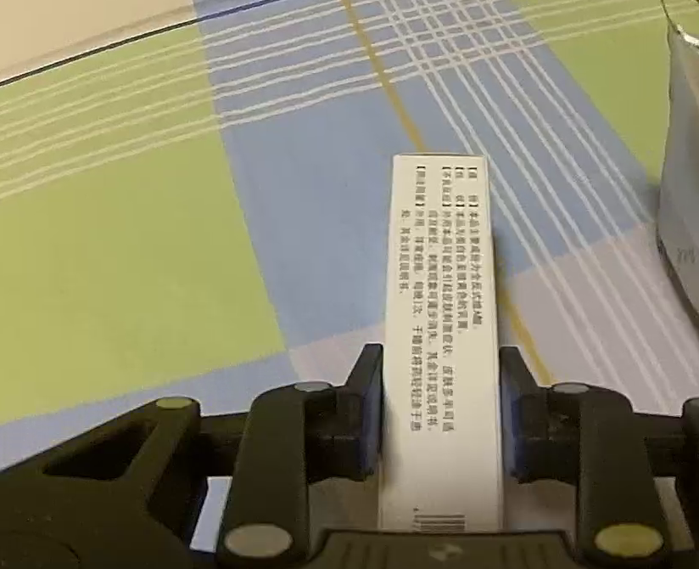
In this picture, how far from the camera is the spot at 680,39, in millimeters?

133 mm

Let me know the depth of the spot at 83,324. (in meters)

0.206 m

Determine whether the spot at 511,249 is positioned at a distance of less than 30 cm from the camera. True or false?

True

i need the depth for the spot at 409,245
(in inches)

5.9 in

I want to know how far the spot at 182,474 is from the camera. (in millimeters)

90 mm

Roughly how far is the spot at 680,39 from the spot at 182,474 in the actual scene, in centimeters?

14.5 cm

